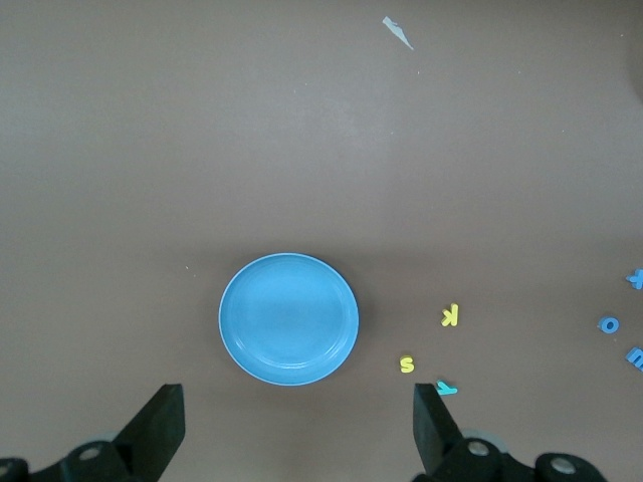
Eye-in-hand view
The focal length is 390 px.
Find the depth of the spot at pixel (607, 349). A rough figure will do. Don't use digits.
twenty-three inches
Camera distance of the spot at pixel (591, 250)? A rough figure will do. Don't use digits.
twenty-two inches
How far is the spot at pixel (40, 345) from me, looking through this camera? A rough figure will do. Don't use digits.
twenty-three inches
Depth of the spot at pixel (278, 332) from the viewer? A rough figure will do. Don't use digits.
twenty-three inches
